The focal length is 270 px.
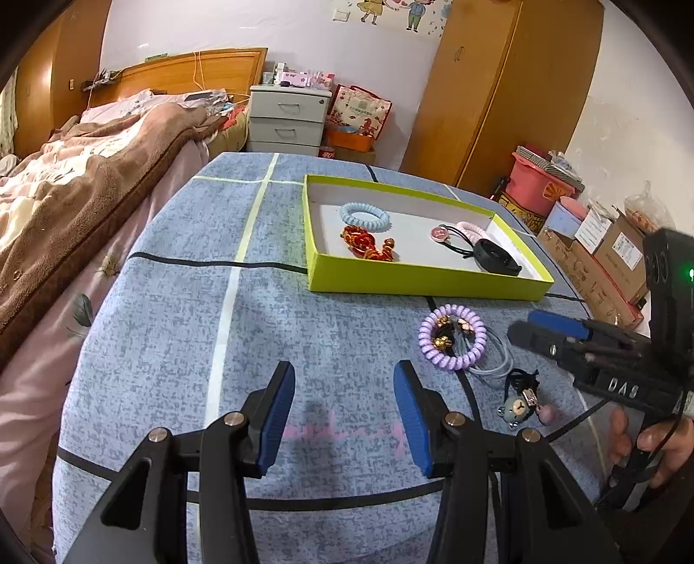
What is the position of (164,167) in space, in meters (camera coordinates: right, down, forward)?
(-0.421, -0.310, 0.470)

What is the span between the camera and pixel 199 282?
0.561 feet

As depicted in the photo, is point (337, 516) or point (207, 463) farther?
point (337, 516)

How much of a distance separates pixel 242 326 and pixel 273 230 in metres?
0.11

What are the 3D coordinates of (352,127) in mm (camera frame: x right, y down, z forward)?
(60, -1039, 1383)

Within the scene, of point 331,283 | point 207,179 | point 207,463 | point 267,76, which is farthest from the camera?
point 267,76

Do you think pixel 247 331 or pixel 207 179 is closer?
pixel 247 331

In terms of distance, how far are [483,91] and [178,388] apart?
51.56 inches

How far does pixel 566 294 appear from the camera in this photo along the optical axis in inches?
11.64

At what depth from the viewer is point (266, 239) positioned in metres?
0.22

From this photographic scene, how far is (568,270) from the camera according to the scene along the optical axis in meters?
0.58

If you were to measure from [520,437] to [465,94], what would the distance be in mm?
1396

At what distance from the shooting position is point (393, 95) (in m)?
1.36

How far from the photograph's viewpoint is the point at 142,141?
0.51 m

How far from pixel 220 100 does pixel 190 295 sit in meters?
1.51

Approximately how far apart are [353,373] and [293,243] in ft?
0.42

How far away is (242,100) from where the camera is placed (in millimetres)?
1159

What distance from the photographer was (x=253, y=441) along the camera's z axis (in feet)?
0.23

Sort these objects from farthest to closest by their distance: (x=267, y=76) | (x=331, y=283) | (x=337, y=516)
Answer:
(x=267, y=76) → (x=331, y=283) → (x=337, y=516)

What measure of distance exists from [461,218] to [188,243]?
1.094 feet

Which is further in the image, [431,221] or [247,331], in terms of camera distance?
[431,221]

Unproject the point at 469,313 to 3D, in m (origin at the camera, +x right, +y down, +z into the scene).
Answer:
(0.096, 0.011, 0.186)

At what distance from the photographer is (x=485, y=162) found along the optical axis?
0.95 meters
